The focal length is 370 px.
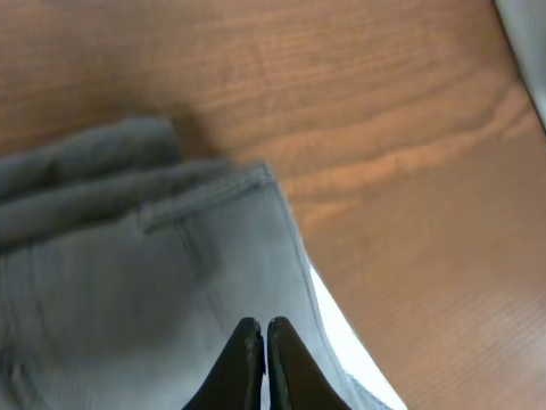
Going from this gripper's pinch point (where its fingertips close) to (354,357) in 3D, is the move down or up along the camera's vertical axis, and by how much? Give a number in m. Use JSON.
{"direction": "down", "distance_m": 0.051}

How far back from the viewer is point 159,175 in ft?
0.578

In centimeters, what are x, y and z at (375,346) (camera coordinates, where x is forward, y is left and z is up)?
(21.2, -5.9, -8.1)

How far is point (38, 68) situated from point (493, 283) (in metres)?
0.298

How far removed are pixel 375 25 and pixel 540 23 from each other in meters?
0.152

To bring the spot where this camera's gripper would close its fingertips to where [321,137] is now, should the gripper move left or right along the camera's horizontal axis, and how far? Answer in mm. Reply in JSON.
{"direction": "right", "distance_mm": 32}

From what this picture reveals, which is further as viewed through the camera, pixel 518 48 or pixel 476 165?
pixel 518 48

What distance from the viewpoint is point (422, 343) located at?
224mm

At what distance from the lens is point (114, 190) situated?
0.168 m

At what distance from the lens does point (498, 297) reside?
0.252m

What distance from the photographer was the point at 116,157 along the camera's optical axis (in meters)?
0.173

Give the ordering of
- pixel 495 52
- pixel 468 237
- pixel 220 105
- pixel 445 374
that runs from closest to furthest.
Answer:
pixel 220 105
pixel 445 374
pixel 468 237
pixel 495 52

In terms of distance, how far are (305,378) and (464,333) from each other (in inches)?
8.43

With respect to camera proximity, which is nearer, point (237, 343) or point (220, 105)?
point (237, 343)

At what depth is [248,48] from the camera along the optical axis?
215mm

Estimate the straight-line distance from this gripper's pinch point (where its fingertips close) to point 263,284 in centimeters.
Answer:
10.6

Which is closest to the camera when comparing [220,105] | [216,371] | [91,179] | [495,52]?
[216,371]

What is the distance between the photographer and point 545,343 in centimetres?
26.1

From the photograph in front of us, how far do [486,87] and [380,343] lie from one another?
20.9cm

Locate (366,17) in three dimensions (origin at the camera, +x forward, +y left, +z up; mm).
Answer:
(252, -64, 128)

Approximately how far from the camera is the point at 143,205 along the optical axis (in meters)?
0.174

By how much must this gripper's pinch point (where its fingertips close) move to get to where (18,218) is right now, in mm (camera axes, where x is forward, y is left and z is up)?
(58, 105, 28)

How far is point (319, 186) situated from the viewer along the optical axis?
0.216 meters

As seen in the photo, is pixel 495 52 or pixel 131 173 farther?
pixel 495 52

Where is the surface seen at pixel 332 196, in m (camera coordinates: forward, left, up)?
(0.219, -0.035, 0.005)

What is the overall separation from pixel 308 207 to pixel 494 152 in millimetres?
162

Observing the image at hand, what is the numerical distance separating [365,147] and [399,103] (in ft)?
0.149
